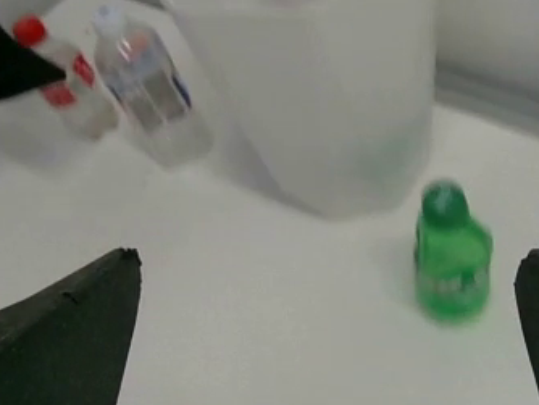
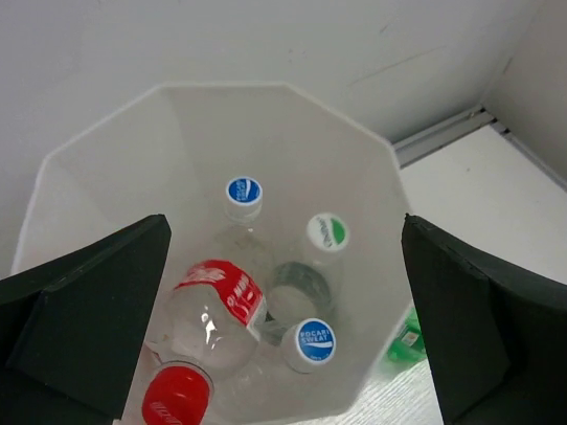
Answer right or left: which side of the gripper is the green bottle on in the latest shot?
Right
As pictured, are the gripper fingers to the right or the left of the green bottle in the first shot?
Left
